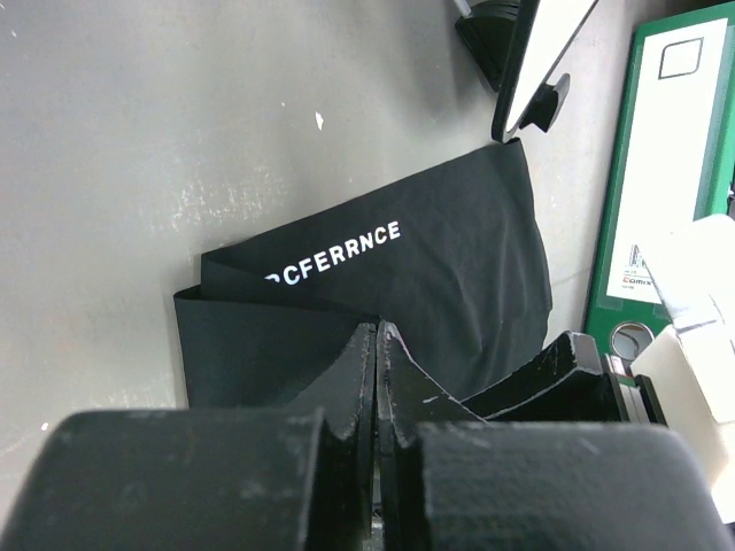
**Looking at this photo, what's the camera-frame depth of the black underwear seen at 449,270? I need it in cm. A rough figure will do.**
Maybe 25 cm.

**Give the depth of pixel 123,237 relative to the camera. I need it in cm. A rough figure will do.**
It's roughly 15 cm from the lens.

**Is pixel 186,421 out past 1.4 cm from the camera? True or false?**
True

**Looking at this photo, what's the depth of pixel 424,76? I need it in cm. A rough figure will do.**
I'd estimate 22 cm.

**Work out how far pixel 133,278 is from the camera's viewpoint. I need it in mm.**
Its depth is about 154 mm.

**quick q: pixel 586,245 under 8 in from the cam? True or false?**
False

